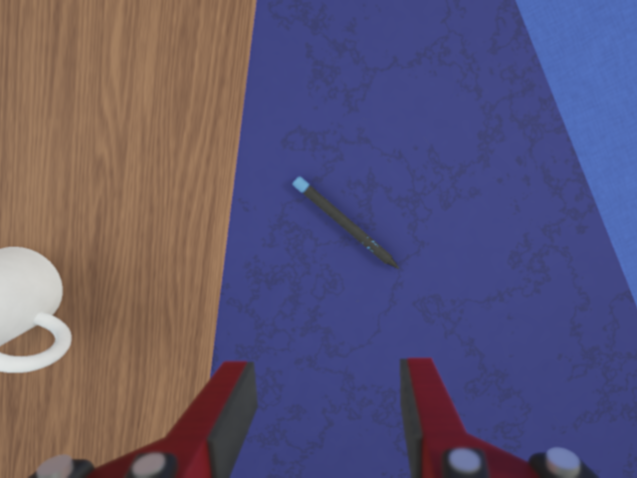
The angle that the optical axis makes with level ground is 80°.
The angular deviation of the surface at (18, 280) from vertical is 0°.
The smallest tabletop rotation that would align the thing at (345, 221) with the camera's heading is 53°.
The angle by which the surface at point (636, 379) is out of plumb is 90°.
